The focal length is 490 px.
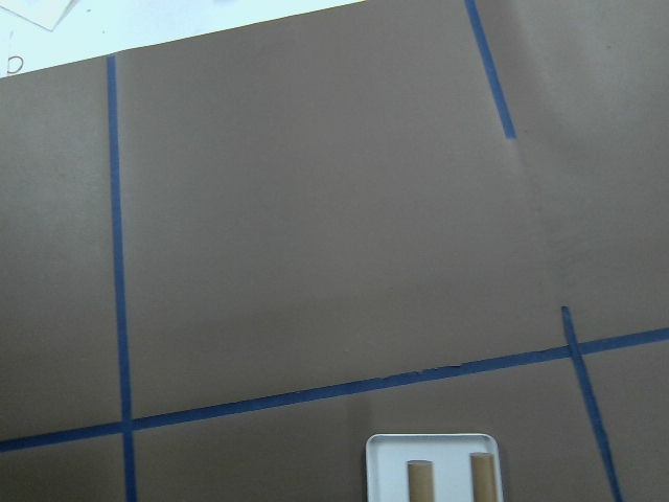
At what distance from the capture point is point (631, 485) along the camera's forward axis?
1.263ft

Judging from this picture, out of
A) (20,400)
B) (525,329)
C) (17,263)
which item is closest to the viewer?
(525,329)

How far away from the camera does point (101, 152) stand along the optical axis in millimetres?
518

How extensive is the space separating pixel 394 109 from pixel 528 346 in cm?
26.2

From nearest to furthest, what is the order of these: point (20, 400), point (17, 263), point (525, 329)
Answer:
point (525, 329)
point (20, 400)
point (17, 263)

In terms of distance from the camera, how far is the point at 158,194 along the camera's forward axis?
1.633 ft

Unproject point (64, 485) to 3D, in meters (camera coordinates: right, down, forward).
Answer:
(-0.241, 0.206, 0.430)

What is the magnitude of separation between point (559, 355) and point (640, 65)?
0.303m

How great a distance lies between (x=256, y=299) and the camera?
458 millimetres

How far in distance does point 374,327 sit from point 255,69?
30.5 centimetres

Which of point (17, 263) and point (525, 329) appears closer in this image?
point (525, 329)

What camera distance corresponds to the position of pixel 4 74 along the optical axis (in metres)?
0.670

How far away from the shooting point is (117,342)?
0.461 metres

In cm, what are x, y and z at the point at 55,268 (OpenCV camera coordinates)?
(-28.0, 1.4, 48.7)

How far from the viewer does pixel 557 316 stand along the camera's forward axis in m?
0.426

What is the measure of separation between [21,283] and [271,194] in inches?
10.51

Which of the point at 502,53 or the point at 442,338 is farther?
the point at 502,53

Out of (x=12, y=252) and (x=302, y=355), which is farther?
(x=12, y=252)

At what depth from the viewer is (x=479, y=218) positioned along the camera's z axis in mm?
456

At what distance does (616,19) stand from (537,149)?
17.1cm

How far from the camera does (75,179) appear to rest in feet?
1.683

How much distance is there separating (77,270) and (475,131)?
0.418 m

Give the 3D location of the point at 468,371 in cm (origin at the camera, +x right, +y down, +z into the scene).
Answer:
(11.6, 10.2, 42.1)
